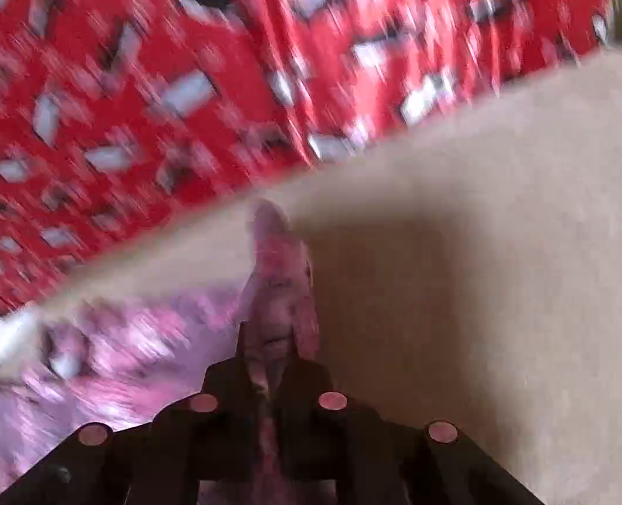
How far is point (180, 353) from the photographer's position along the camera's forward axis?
0.17 meters

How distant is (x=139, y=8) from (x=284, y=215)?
153 mm

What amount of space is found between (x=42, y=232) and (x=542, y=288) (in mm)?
414

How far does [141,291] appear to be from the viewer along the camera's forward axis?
0.22 meters

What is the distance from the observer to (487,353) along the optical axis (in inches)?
4.51

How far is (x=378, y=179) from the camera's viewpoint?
0.18m

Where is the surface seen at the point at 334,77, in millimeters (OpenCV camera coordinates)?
(18, -112, 212)

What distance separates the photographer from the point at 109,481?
55 millimetres

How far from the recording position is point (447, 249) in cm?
14.1

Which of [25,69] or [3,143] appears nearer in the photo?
[25,69]

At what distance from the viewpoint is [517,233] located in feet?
0.42

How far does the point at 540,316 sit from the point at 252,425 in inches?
4.08

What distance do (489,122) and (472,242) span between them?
0.07 m

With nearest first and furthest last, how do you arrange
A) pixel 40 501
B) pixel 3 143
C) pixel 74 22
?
pixel 40 501
pixel 74 22
pixel 3 143

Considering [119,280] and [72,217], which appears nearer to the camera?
[119,280]

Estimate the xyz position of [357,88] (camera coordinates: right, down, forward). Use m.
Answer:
(0.034, -0.108, 0.220)

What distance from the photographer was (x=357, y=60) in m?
0.20

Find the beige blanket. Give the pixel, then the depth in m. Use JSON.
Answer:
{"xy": [517, 248], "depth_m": 0.125}
